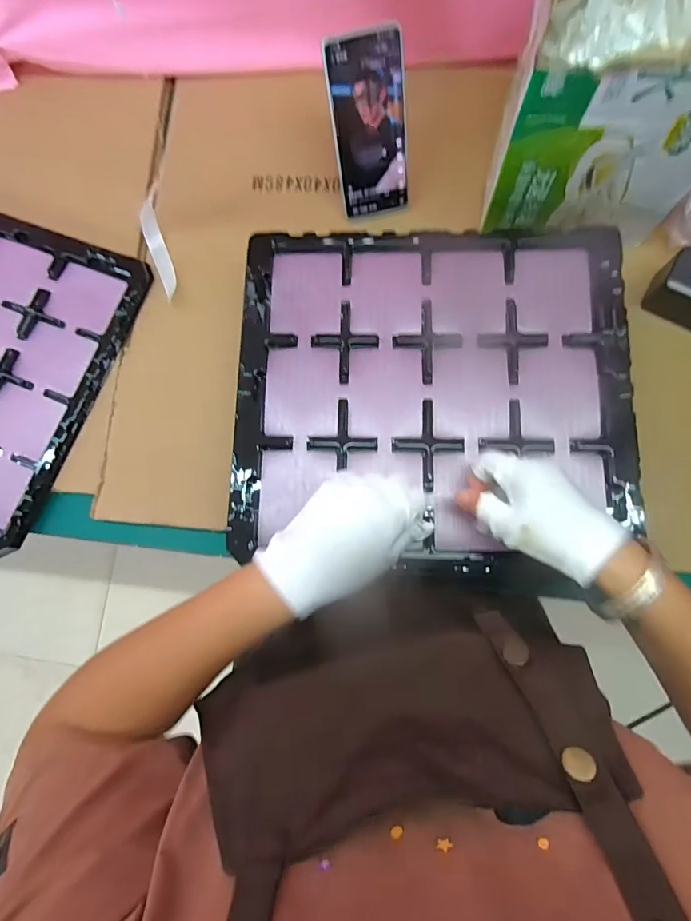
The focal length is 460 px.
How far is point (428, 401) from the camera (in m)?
0.431
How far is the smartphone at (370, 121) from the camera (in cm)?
49.0
